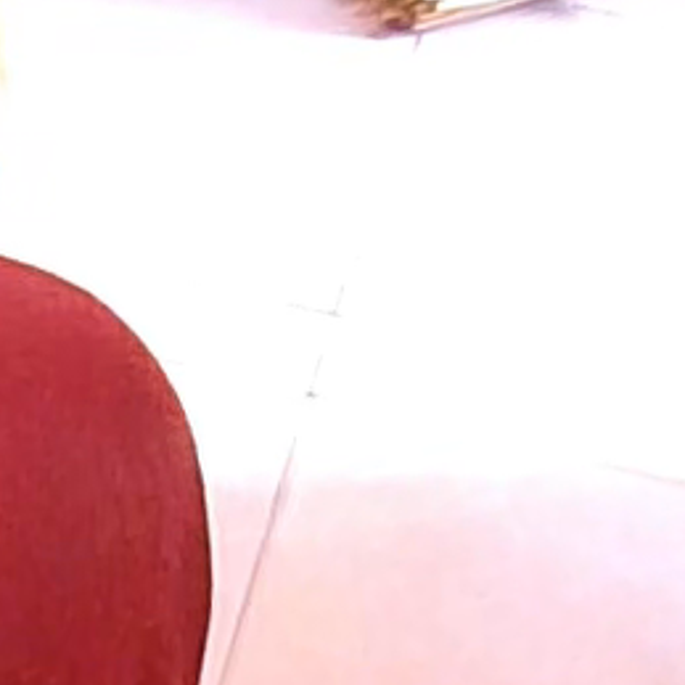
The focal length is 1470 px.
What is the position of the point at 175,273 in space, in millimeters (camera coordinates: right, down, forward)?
(-174, -72, 1534)

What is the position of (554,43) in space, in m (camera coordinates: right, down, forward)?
(0.199, -0.281, 1.373)

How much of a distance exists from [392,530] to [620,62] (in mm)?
651

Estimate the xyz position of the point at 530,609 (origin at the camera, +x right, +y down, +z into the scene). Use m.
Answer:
(0.112, 0.160, 0.894)

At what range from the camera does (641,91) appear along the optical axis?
1.394 m

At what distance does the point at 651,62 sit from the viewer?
4.562 ft

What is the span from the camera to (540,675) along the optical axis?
0.872m

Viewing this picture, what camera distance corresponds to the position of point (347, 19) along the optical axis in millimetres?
1378

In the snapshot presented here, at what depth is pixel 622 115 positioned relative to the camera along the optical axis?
4.582 feet

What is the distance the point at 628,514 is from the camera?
951 mm

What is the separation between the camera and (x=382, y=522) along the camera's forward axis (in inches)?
36.22

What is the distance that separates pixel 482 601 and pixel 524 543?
0.051 metres

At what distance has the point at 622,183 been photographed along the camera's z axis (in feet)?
4.621

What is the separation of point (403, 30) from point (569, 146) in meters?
0.199

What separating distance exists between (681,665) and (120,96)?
86.2 cm

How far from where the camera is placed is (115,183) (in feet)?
5.000
